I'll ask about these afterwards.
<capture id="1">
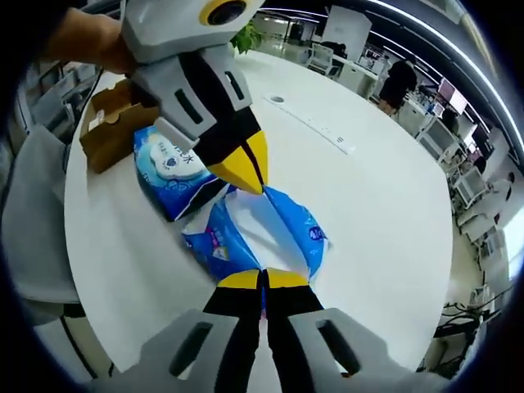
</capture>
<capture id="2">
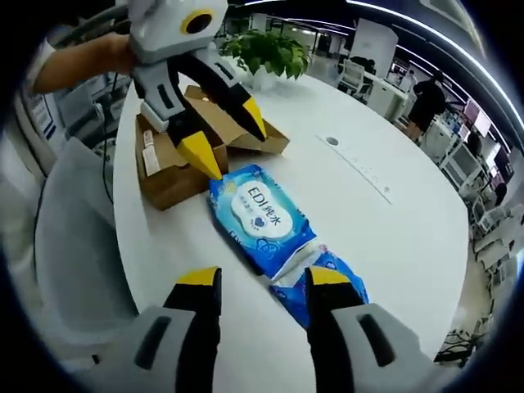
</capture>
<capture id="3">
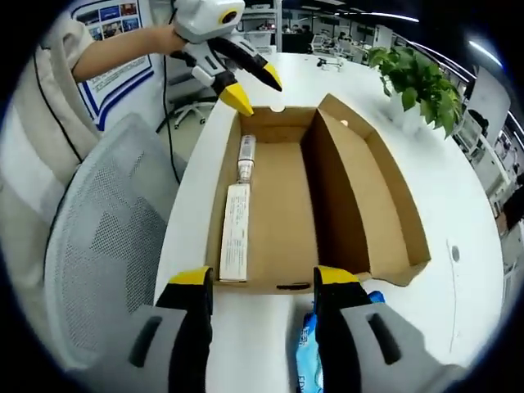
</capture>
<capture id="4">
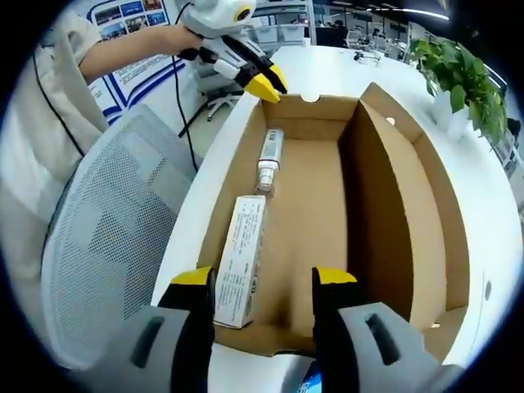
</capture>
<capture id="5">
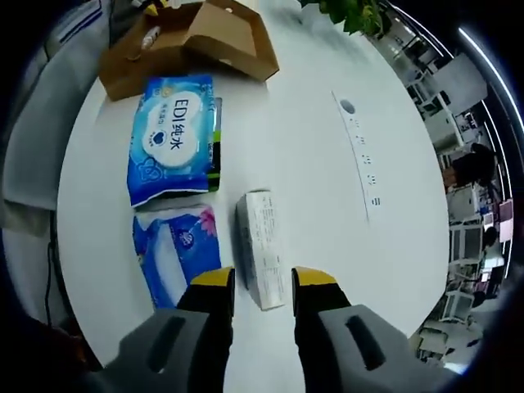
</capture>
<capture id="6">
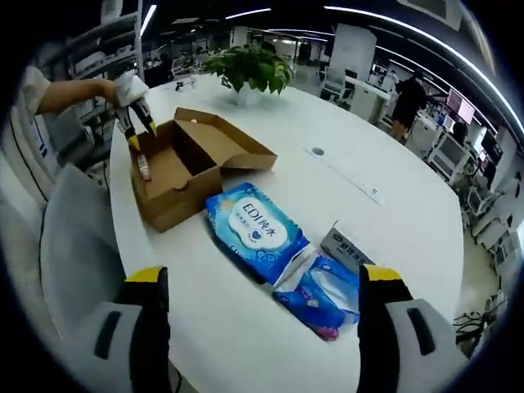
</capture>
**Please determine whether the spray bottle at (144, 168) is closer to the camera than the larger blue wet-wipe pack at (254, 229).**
nope

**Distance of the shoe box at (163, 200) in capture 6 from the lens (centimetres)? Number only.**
25.6

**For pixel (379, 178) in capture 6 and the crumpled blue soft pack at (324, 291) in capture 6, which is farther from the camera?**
pixel (379, 178) in capture 6

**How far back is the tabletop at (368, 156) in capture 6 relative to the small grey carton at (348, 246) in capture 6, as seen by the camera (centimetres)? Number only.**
29.2

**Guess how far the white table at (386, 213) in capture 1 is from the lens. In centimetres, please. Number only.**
26.6

